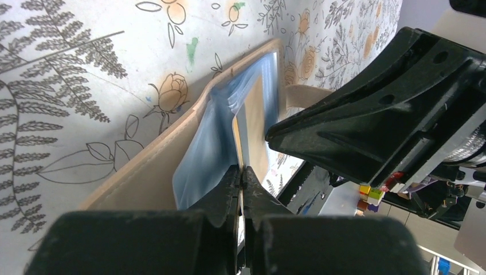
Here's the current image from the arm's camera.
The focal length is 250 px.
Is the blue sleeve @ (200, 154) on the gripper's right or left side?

In this image, the blue sleeve @ (200, 154) sits on the gripper's left.

